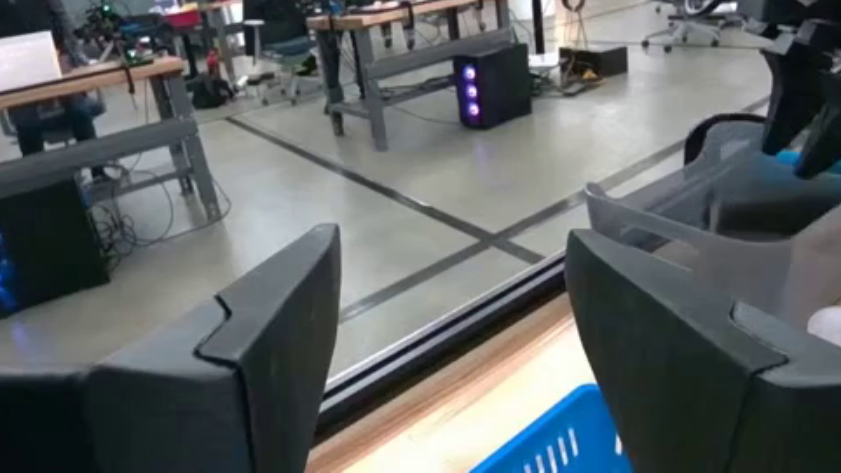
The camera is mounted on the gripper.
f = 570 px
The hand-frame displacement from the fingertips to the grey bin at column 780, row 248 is 19.0 cm to the right, 8.9 cm down and 16.9 cm forward.
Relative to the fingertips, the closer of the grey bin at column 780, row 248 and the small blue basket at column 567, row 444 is the small blue basket.
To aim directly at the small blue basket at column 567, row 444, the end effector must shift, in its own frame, down.
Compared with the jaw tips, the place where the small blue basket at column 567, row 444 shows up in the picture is lower.
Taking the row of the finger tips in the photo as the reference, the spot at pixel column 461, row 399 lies below it.
